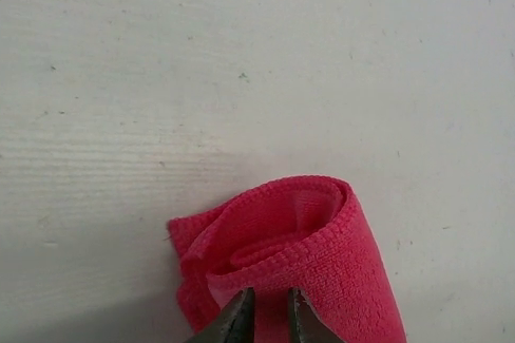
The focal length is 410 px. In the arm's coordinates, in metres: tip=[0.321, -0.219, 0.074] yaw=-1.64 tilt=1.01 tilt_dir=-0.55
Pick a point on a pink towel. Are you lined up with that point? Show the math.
Pink towel: at (293, 253)
Going straight down, the gripper lands at: (272, 294)
Offset right in the image ~ 0.004 m
Offset up in the image ~ 0.014 m
Image right, in the arm's axes = (cos(yaw), sin(yaw)) = (cos(-1.64), sin(-1.64)) = (-0.069, -0.998)
Image up, in the arm's axes = (-sin(yaw), cos(yaw)) = (0.998, -0.069)
Move = offset right * image right + offset up * image up = 0.004 * (-0.069, -0.998) + 0.014 * (0.998, -0.069) = (0.014, -0.005) m
Goal = tip + move = (0.321, -0.219) + (0.014, -0.005) = (0.335, -0.224) m
Length of the move = sqrt(0.014**2 + (-0.005)**2) = 0.015 m
Lined up (within 0.02 m)? 0.015 < 0.02, so yes
